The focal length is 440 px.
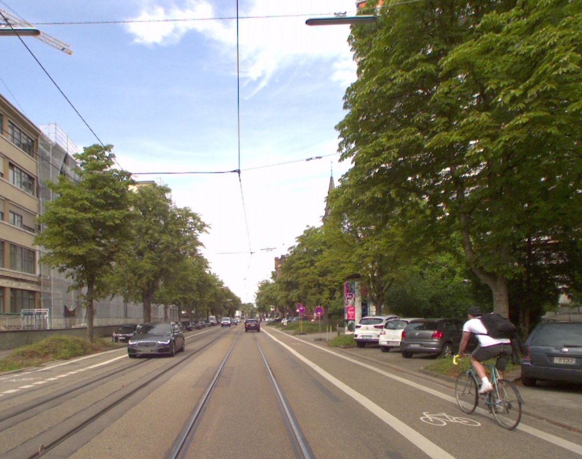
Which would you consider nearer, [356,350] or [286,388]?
[286,388]

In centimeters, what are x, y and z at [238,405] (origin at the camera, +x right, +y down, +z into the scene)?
(-92, 299, 716)

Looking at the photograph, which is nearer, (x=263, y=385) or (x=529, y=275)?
(x=263, y=385)

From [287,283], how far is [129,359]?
2143 inches

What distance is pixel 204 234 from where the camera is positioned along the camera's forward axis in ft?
120

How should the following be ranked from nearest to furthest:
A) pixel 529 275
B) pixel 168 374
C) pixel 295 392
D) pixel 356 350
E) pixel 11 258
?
pixel 295 392 < pixel 168 374 < pixel 529 275 < pixel 356 350 < pixel 11 258

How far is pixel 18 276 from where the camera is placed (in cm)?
3883

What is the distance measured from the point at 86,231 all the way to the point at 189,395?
16.1 metres

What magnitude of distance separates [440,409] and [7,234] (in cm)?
4183

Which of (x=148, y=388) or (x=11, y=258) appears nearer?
(x=148, y=388)

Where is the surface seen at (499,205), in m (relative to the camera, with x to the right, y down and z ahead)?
(5.88, -0.56, 13.95)

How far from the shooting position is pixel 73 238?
72.1ft

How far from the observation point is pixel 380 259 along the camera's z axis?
97.0ft

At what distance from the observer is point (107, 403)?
24.0 ft

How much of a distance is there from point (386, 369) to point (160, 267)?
2572cm

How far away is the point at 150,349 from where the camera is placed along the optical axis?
1705 centimetres

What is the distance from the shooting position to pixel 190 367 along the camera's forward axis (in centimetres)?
1290

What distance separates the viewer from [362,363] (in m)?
14.7

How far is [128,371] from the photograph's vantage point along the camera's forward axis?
1192cm

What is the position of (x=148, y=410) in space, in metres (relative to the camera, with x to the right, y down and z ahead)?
(-2.37, 2.92, 6.63)

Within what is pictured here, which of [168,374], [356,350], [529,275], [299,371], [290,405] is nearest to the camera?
[290,405]

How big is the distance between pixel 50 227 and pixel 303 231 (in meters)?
27.2

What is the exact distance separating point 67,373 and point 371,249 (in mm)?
16800
